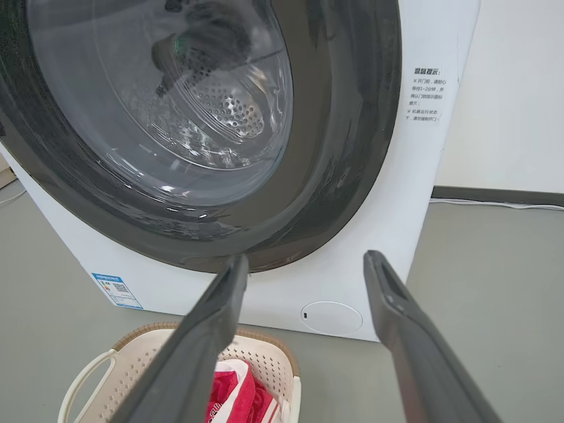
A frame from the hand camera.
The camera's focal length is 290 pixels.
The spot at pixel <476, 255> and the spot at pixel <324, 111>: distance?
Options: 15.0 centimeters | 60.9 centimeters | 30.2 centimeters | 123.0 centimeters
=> 60.9 centimeters
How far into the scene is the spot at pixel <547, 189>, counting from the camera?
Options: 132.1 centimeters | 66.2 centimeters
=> 66.2 centimeters
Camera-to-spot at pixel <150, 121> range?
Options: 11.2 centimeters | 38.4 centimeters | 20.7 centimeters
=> 38.4 centimeters
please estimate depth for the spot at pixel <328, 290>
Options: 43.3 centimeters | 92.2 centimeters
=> 43.3 centimeters
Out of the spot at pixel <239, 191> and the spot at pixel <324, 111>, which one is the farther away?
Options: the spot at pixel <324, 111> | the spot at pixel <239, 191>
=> the spot at pixel <239, 191>
